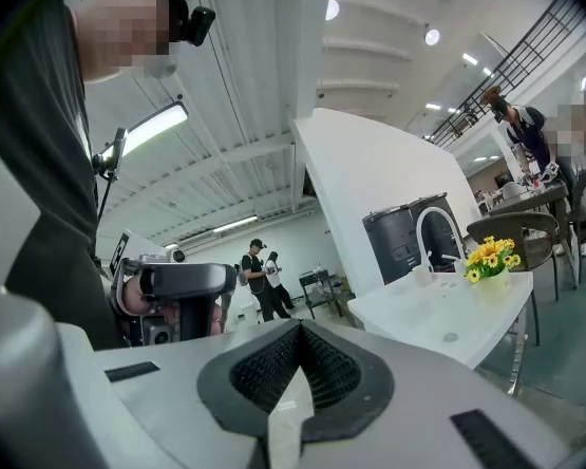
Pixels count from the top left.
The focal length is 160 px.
Query: How far away from the viewer does the cup at (423,275) sit? Measure in meters.
Result: 0.64 m
Query: Quick one: point (324,353) or point (355,126), which is farther out from the camera?
Result: Point (355,126)
Query: What's the distance to point (296,158) from the camera position? Measure in meters.
Result: 2.45 m
Query: Please give distance of the cup at (423,275) from point (265,182). Measure in meters.
Result: 3.15 m
Query: Does point (418,268) or point (265,182) sit farther from the camera?
Result: Point (265,182)
